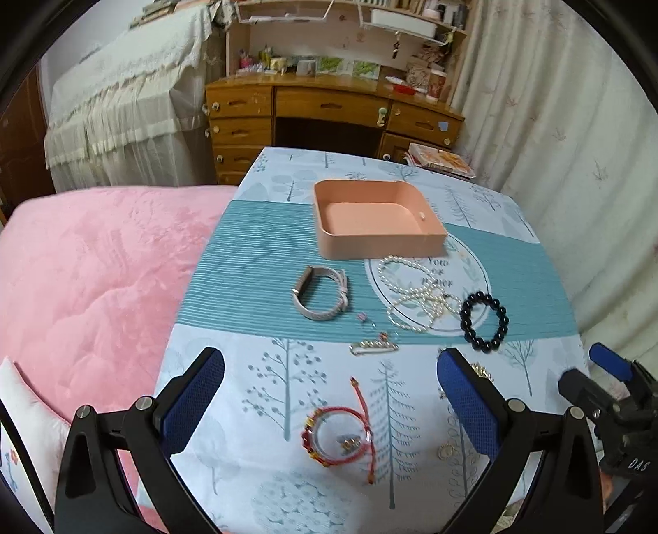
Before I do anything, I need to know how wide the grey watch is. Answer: 6.0cm
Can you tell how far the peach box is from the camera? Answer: 38.6cm
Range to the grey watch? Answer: 29.4cm
